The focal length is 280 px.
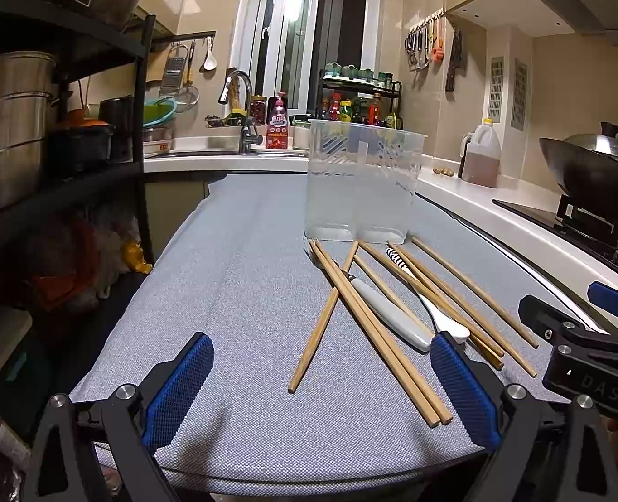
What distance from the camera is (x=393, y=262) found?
1.046 ft

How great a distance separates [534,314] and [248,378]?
17.8 centimetres

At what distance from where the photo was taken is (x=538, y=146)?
74.8 cm

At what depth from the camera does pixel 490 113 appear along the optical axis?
0.843 metres

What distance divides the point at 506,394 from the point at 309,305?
0.183m

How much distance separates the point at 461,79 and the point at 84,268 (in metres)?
1.418

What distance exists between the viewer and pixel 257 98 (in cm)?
123.8

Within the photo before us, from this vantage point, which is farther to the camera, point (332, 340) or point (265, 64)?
point (265, 64)

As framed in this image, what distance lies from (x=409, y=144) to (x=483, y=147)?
0.704 metres

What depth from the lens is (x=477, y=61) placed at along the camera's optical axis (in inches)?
31.06

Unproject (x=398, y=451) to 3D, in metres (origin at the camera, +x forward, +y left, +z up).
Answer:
(0.108, -0.044, -0.101)

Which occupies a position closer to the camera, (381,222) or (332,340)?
(332,340)

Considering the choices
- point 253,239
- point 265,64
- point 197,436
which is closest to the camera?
point 197,436

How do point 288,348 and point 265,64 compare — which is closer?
point 288,348

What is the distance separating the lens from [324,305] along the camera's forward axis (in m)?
0.232

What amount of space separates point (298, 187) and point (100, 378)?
0.599 metres

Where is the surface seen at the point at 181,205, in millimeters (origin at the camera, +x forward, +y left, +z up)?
(841, 421, 151)

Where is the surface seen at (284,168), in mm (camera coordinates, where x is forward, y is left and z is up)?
(827, 77, 253)

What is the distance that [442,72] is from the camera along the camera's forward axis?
831 millimetres

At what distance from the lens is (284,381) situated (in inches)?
6.03

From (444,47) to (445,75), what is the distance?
130 millimetres

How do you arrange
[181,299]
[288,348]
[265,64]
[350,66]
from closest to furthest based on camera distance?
[288,348], [181,299], [350,66], [265,64]

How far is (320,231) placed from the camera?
36.8 cm
